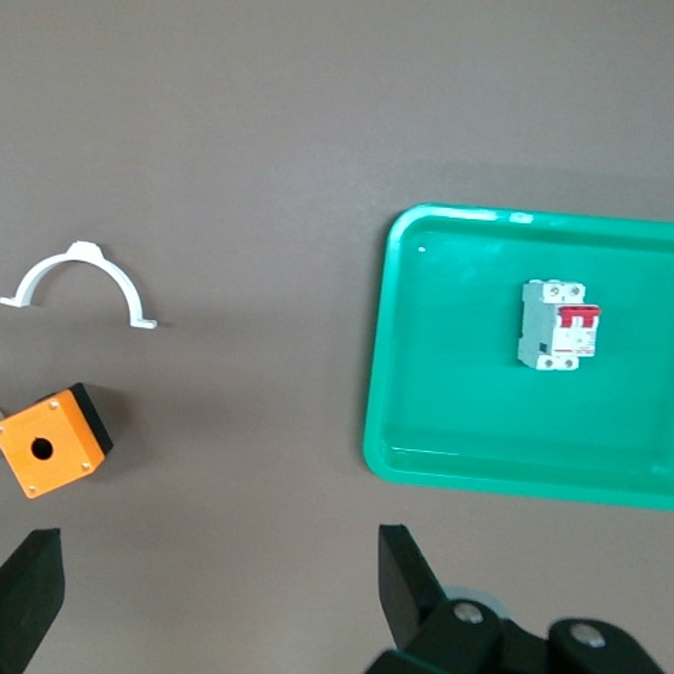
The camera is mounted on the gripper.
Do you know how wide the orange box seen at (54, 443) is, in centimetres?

9.0 cm

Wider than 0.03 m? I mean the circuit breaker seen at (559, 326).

yes

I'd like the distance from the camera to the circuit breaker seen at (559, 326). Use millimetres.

448 mm

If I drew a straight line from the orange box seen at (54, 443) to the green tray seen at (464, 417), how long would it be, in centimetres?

39.2 cm

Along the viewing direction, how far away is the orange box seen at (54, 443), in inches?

19.5 in

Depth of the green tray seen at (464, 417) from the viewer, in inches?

21.0 in

